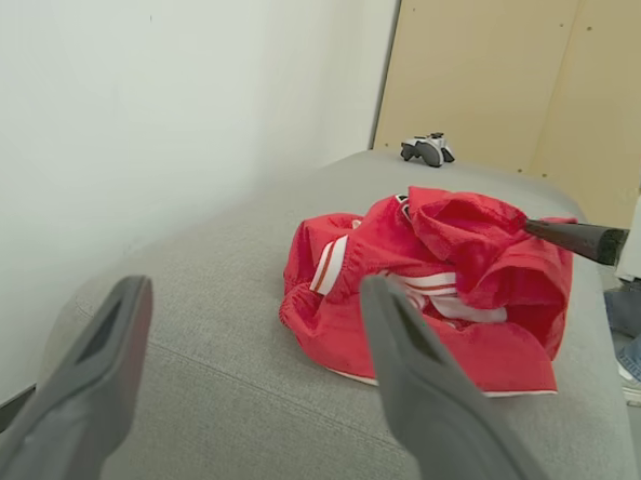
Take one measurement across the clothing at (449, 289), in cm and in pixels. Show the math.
Physical size ≈ 25.5 cm
Edges: (285, 273), (568, 302)
Size in pixels = √((568 - 285)² + (302 - 273)²) = 284 px
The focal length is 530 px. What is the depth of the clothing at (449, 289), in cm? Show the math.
Distance = focal length · physical size / size in pixels = 530 · 25.5 / 284 = 47.6 cm
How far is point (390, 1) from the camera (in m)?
1.83
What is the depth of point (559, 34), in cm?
155.0
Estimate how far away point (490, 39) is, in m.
1.64
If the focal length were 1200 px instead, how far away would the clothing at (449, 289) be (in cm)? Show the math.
Distance = focal length · physical size / size in pixels = 1200 · 25.5 / 284 = 107.7 cm
